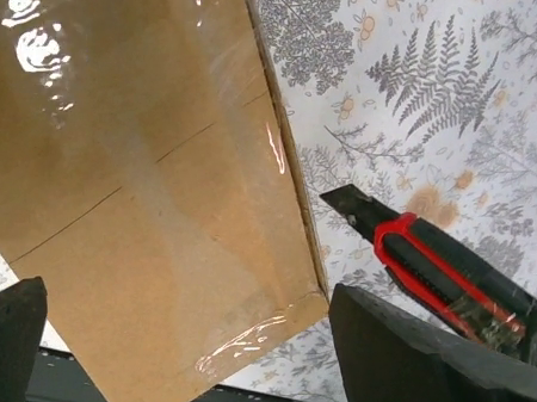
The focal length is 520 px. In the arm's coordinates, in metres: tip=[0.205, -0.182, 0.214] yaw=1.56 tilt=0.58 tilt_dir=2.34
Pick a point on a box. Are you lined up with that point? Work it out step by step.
Box: pixel (62, 54)
Where the gripper would land: (133, 230)
Offset right in the picture ≈ -0.020 m
Offset up in the picture ≈ 0.062 m
Picture right, in the arm's axes = (cos(yaw), sin(yaw)) = (cos(1.56), sin(1.56)) = (0.011, 1.000)
Picture up, in the arm's axes = (-sin(yaw), cos(yaw)) = (-1.000, 0.011)
Move = offset right × picture right + offset up × picture up = -0.020 × (0.011, 1.000) + 0.062 × (-1.000, 0.011) = (-0.062, -0.019) m
New position = tip + move = (0.205, -0.182) + (-0.062, -0.019) = (0.143, -0.201) m
Distance to move = √((-0.062)² + (-0.019)²) = 0.065 m
Lined up (within 0.02 m)? 0.065 ≥ 0.02, so no
